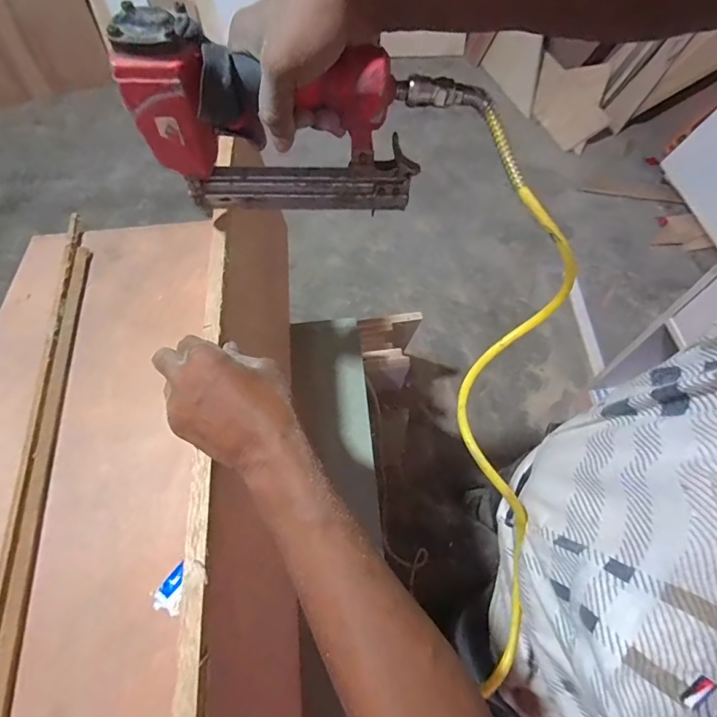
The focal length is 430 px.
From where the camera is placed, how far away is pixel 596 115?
206.3 centimetres

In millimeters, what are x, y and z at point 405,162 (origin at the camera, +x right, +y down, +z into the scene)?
(42, -177, 387)

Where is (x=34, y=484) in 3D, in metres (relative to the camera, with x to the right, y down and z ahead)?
(-0.439, 0.170, 0.578)

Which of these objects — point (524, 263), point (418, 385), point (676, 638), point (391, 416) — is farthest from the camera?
point (524, 263)

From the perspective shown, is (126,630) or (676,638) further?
(126,630)

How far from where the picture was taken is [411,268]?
1.745 m

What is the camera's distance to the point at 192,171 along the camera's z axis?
0.358m

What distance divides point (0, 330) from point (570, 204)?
2.126m

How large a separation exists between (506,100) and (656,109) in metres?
0.660

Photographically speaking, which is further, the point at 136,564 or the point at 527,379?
the point at 527,379

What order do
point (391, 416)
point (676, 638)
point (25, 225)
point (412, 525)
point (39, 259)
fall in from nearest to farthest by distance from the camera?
point (676, 638), point (39, 259), point (391, 416), point (412, 525), point (25, 225)

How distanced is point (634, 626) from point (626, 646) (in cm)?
1.1

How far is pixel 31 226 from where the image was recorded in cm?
213.7

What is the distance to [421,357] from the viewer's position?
5.320 ft

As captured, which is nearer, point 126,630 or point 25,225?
point 126,630

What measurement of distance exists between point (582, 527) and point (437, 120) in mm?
2211

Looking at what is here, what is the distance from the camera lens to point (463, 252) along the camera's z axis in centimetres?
190.2

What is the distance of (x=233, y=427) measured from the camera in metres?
0.307

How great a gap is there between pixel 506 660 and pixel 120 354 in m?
0.616

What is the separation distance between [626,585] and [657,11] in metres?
0.347

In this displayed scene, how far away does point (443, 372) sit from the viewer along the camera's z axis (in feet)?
5.134

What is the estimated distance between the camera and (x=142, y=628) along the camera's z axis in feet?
1.650

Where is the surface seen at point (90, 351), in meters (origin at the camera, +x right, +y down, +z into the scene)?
(-0.407, -0.012, 0.642)
